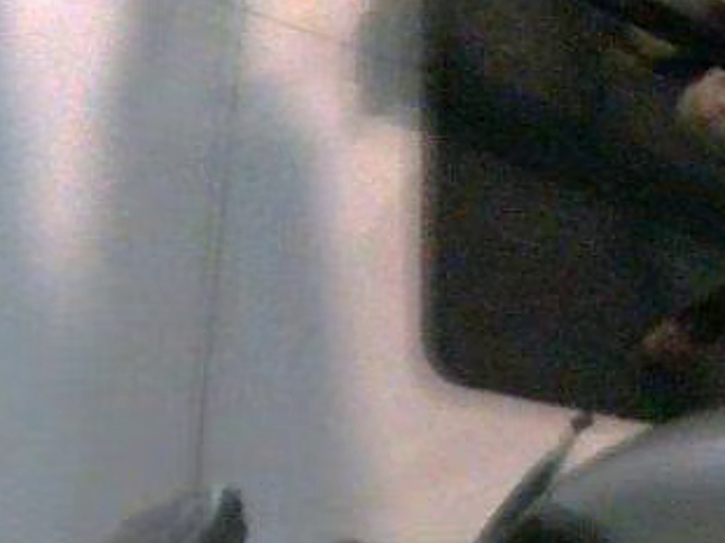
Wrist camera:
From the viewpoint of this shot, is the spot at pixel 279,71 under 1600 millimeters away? Yep
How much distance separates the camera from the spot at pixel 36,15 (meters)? ~0.758 meters
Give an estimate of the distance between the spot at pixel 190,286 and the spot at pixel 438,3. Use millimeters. ~382 millimeters
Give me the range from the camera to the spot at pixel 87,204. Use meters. ~0.717 meters
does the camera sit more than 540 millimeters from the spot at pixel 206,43 Yep
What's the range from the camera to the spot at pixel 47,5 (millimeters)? ~764 millimeters
